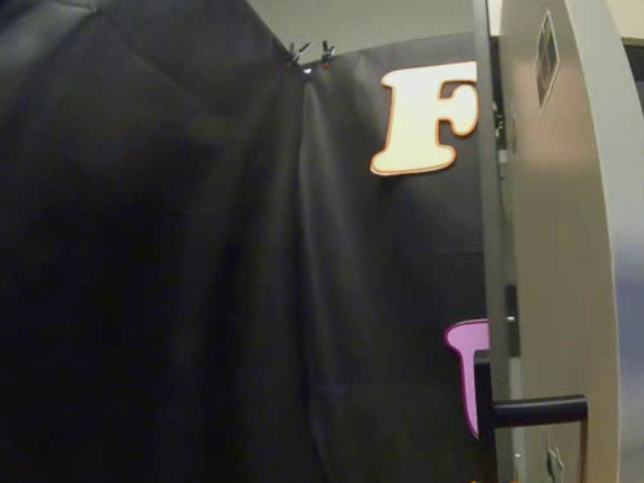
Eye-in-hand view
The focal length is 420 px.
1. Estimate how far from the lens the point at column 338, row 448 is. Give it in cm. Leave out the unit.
75.2
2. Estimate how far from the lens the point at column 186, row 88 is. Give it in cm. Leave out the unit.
55.4
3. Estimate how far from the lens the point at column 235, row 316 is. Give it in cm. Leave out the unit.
65.6
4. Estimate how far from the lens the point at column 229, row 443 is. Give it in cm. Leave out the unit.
55.9
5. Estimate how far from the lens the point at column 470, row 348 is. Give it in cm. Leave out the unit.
65.7
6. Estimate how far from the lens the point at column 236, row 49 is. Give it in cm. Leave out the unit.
66.8
